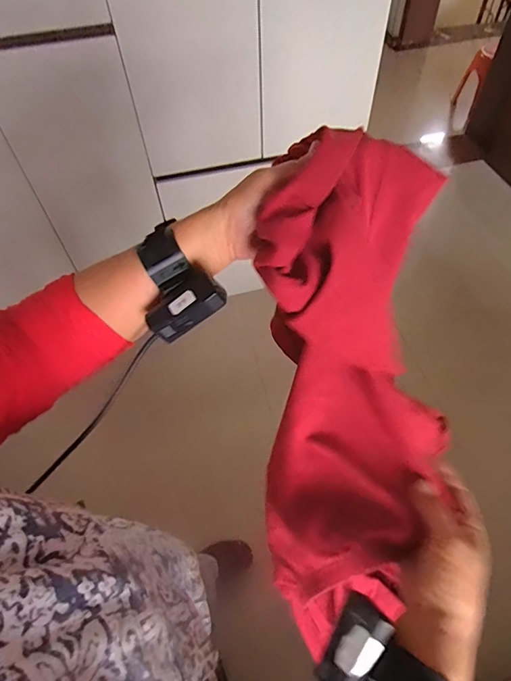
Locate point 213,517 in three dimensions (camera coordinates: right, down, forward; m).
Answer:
(-0.122, 0.513, 1.212)

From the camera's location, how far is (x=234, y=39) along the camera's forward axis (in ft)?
4.116

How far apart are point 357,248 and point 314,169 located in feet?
0.228

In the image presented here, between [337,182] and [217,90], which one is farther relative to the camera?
[217,90]

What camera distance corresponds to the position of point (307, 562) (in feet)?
1.490

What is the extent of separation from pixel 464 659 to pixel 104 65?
1.257 m

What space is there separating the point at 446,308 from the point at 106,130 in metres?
1.869

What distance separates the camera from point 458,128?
2.358 metres

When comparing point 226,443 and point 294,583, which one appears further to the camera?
point 226,443

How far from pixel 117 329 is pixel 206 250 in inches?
4.23

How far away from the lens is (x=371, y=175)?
340 millimetres

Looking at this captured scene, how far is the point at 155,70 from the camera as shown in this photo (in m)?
1.124

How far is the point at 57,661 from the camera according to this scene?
0.215 metres

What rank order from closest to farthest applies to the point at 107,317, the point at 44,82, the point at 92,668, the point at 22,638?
1. the point at 22,638
2. the point at 92,668
3. the point at 107,317
4. the point at 44,82

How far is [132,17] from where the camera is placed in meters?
0.976

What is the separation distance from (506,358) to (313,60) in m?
1.663

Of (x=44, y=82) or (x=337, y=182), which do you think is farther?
(x=44, y=82)

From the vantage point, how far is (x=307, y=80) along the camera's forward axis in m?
1.153

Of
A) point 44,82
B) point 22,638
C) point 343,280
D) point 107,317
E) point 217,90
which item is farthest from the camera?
point 217,90

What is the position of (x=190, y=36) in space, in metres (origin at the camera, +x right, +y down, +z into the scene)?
(-0.176, -0.820, 1.132)

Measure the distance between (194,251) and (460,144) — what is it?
7.946ft

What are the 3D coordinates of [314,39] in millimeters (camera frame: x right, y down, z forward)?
(152, -773, 1077)

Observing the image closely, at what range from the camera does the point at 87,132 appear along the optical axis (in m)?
1.215
